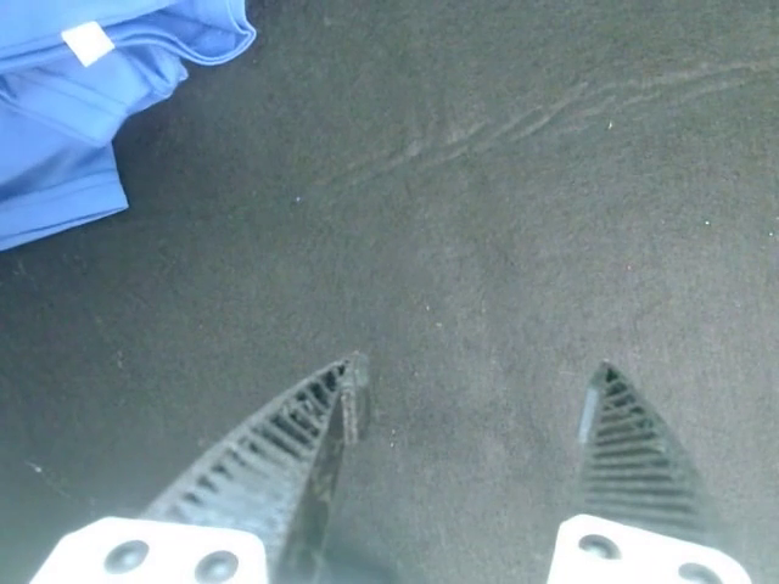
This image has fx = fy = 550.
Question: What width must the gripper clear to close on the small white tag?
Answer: 0.5 inches

